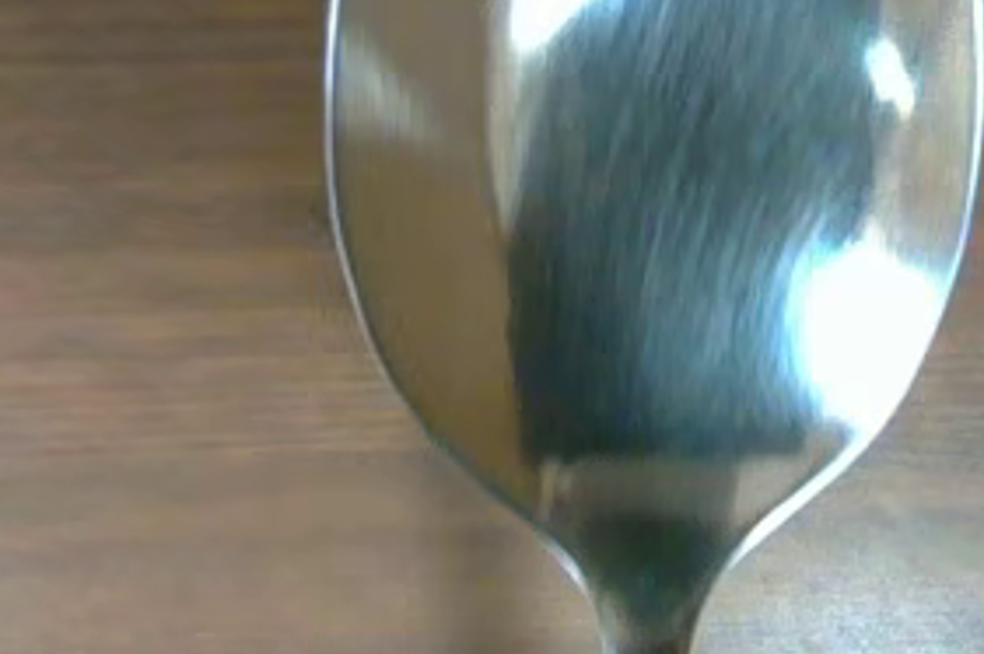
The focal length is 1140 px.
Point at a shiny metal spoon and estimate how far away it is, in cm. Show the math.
Pixel: (656, 57)
Endpoints: (386, 367), (915, 367)
Apparent span = 915 - 386 = 529 px
Physical span ≈ 3.8 cm
Depth = focal length × physical span / apparent span = 1140 × 3.8 / 529 = 8.2 cm
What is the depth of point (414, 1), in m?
0.076
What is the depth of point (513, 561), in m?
0.138
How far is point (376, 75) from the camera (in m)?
0.077
